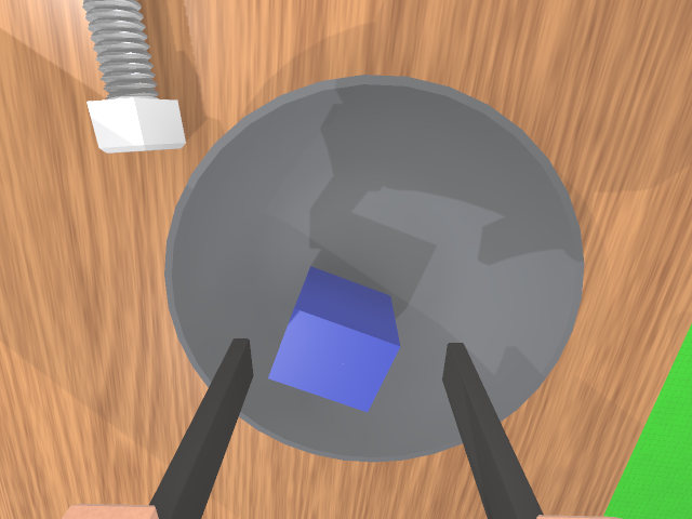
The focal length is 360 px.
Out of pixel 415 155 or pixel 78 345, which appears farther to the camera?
pixel 78 345

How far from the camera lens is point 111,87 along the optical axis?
13.9 centimetres

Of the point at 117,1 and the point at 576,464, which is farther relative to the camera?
the point at 576,464

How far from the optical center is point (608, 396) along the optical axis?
202mm

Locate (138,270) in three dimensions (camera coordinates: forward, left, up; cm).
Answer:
(18.9, 10.8, -0.6)

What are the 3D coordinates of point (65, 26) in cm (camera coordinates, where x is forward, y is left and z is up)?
(15.4, 11.9, 9.9)

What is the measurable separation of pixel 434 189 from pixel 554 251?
2.17 inches

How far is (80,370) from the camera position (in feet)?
0.689

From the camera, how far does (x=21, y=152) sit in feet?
0.563

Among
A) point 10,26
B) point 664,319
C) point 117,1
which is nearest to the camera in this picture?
point 117,1

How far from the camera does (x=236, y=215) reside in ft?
0.522

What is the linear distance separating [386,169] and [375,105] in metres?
0.033

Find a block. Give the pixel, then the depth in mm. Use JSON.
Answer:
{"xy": [337, 341], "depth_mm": 138}

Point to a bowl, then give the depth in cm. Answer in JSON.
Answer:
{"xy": [390, 227], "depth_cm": 17.2}

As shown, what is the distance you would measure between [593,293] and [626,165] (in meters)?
0.063

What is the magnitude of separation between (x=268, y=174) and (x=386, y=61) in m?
0.069

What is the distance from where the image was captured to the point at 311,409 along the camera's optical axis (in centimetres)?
18.4

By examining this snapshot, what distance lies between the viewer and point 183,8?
0.150m

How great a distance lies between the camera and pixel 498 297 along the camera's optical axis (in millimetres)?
171
